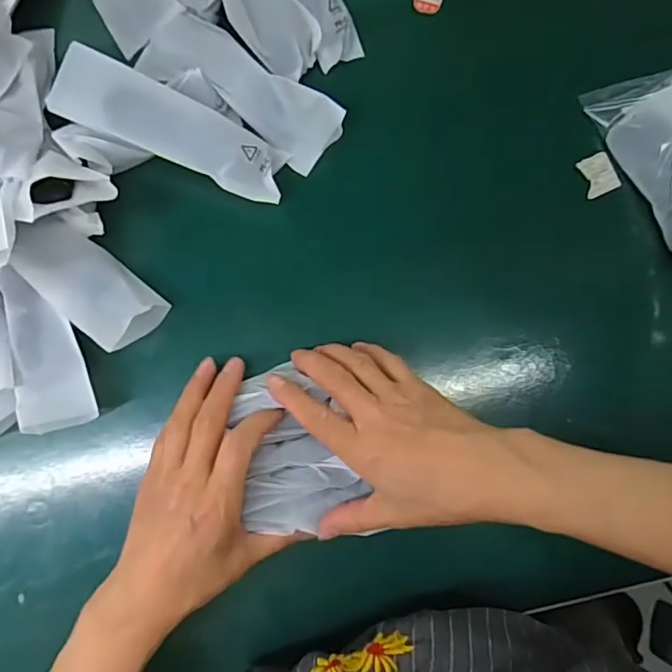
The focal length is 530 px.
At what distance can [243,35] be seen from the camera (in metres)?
0.383

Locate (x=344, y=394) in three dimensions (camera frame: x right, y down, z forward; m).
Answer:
(0.005, 0.036, 0.326)

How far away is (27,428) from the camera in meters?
0.348

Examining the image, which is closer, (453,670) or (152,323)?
(453,670)

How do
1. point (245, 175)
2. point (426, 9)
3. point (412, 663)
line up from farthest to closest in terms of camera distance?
1. point (426, 9)
2. point (245, 175)
3. point (412, 663)

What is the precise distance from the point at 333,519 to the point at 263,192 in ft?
0.736

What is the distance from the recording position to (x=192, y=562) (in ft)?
1.003

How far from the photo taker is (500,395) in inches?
15.18

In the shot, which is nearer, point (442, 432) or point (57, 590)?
point (442, 432)

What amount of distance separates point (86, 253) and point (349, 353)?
0.623ft

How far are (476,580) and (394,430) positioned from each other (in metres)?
0.163

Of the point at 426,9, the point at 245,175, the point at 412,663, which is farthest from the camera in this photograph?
the point at 426,9

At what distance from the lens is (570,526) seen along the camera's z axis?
0.897ft

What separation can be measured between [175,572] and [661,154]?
42.3 centimetres

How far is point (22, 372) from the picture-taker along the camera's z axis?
1.160 ft

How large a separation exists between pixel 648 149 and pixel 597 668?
0.340 m

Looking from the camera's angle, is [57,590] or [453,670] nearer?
[453,670]

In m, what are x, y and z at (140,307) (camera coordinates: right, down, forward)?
(-0.131, -0.019, 0.354)

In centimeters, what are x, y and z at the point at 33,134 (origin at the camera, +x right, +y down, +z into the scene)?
(-19.5, -13.0, 34.1)

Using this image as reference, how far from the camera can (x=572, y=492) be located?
27.8 centimetres

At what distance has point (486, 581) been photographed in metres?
0.387

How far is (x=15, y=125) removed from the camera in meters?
0.340
